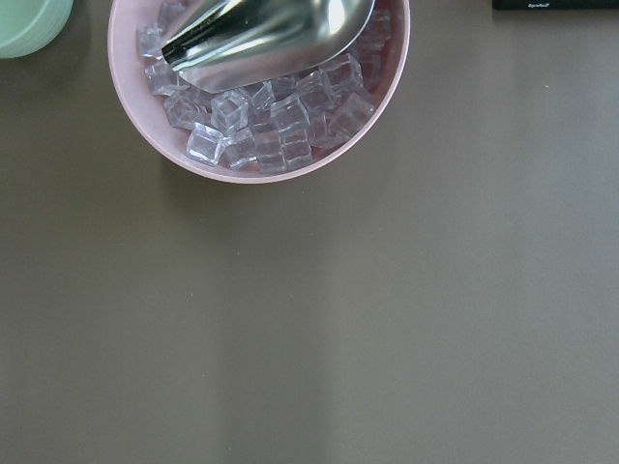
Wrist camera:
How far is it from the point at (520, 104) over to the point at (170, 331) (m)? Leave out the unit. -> 0.339
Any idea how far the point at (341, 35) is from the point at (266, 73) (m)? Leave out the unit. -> 0.057
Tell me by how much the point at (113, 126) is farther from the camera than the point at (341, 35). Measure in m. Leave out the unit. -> 0.106
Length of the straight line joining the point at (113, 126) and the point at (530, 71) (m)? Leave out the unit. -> 0.350
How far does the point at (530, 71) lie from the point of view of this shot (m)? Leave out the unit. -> 0.354
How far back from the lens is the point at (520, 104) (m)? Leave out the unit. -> 0.354
